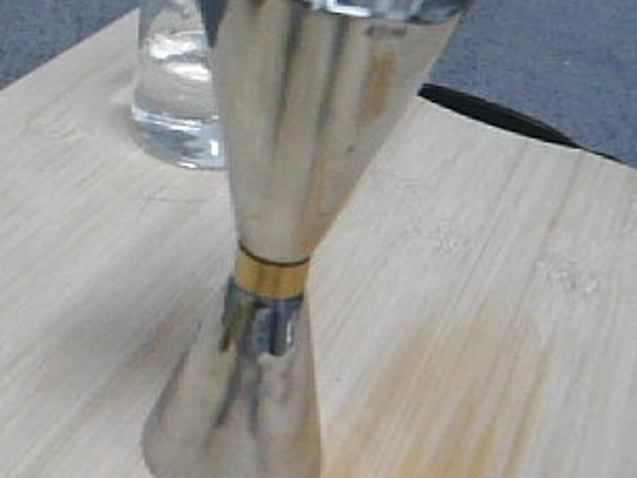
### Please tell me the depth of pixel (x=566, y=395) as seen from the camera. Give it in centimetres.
The camera is 27cm from pixel (x=566, y=395).

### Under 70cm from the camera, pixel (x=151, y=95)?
yes

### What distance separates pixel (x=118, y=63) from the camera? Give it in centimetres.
It's 37cm away.

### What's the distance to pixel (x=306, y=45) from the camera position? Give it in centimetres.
Looks like 15cm.

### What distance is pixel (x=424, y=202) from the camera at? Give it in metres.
About 0.33m.

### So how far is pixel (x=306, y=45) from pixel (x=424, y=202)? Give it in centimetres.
Looks like 18cm.

